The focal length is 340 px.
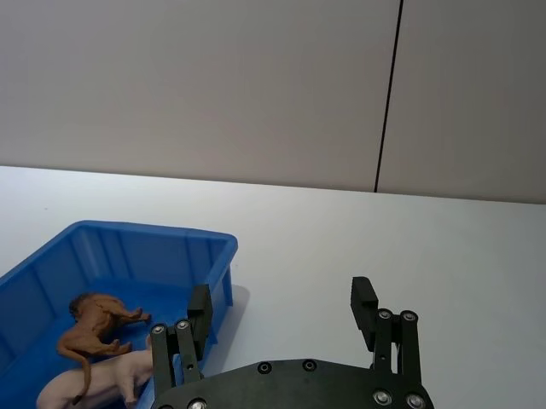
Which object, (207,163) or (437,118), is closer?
(437,118)

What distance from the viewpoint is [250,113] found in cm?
53.3

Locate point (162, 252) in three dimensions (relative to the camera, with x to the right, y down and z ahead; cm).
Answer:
(-11.1, 4.8, 34.0)

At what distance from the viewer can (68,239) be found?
0.333m

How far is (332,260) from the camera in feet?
1.321

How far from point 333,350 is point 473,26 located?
0.423 metres

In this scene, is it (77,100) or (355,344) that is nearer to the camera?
(355,344)

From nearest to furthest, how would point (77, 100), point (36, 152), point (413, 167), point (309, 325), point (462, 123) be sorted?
1. point (309, 325)
2. point (462, 123)
3. point (413, 167)
4. point (77, 100)
5. point (36, 152)

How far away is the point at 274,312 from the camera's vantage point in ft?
1.096

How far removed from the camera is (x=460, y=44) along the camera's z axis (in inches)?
16.94

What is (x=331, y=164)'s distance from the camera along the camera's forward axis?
21.57 inches

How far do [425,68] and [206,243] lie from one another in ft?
1.224

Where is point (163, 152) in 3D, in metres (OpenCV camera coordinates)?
(-0.192, -0.094, 0.596)

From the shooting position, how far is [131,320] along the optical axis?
1.000ft

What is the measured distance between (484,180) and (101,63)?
0.628 metres

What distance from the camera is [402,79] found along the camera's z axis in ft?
1.525

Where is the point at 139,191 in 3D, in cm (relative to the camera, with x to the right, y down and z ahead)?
(-22.2, -2.3, 56.2)

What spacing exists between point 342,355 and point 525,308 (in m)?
0.197

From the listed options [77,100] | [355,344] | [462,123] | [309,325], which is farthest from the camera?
[77,100]

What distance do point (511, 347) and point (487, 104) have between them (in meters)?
0.322

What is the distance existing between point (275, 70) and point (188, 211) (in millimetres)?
247

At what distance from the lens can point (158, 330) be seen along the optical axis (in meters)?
0.146

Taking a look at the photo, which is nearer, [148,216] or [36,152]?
[148,216]
